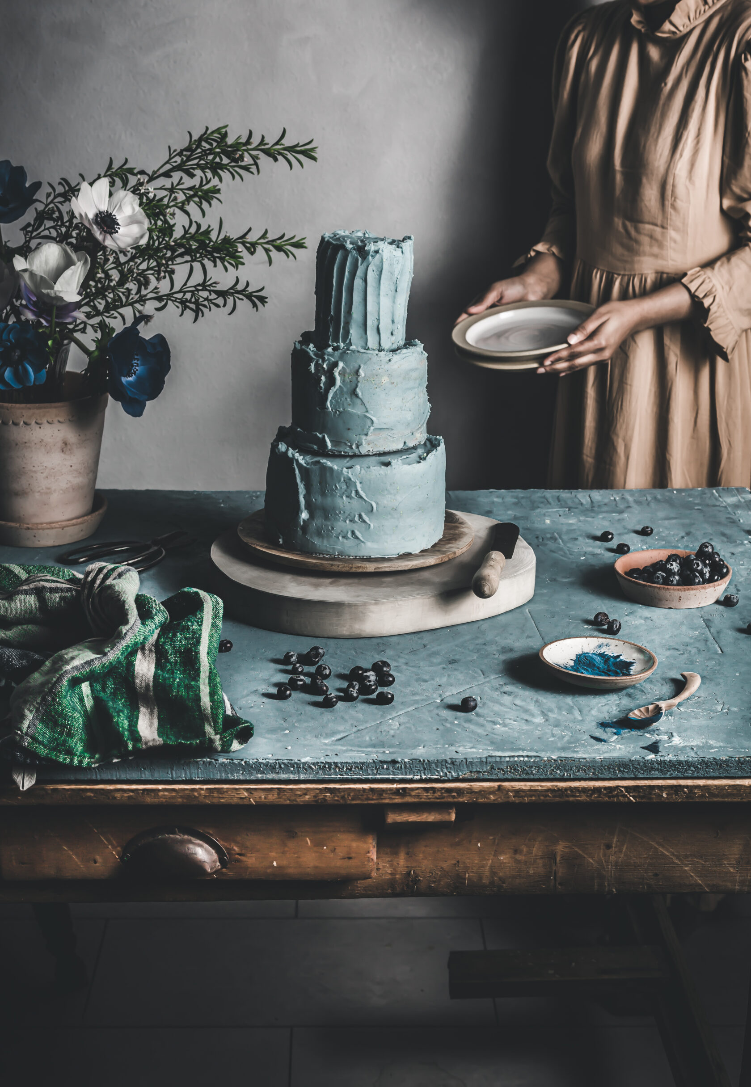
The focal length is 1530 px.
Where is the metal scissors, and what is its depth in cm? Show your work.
Location: (127, 551)
Edges: (58, 560), (191, 542)
Size in pixels = sqrt((191 - 58)^2 + (560 - 542)^2) = 134 px
True size ≈ 14.0 cm
Distance = focal length * true size / size in pixels = 1530 * 14.0 / 134 = 159.9 cm
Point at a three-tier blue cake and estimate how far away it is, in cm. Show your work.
Location: (356, 416)
Edges: (353, 554), (363, 230)
Size in pixels = sqrt((363 - 353)^2 + (554 - 230)^2) = 324 px
True size ≈ 31.0 cm
Distance = focal length * true size / size in pixels = 1530 * 31.0 / 324 = 146.4 cm
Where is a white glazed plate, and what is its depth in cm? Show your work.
Location: (517, 333)
Edges: (455, 348), (592, 311)
Size in pixels = sqrt((592 - 455)^2 + (348 - 311)^2) = 142 px
True size ≈ 17.3 cm
Distance = focal length * true size / size in pixels = 1530 * 17.3 / 142 = 186.4 cm
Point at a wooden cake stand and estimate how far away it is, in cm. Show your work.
Location: (365, 589)
Edges: (215, 589), (533, 583)
Size in pixels = sqrt((533 - 215)^2 + (589 - 583)^2) = 318 px
True size ≈ 30.2 cm
Distance = focal length * true size / size in pixels = 1530 * 30.2 / 318 = 145.3 cm
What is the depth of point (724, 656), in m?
1.39
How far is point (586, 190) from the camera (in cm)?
217.5
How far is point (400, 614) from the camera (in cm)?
143.0
